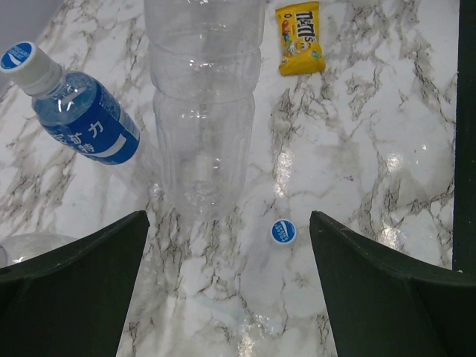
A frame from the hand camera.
Taking the camera as the origin, where is the blue label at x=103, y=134? Express it as x, y, z in mm along x right, y down, z forward.
(-118, -41, 249)

Report the vector from the camera to the yellow candy packet as three numbers in mm, with axes x right, y down, z forward.
(86, -240, 426)

Tell me the coordinates of the blue-labelled bottle in the camera's frame of reference, where the axes are x right, y down, z forward, in mm.
(-130, -59, 225)

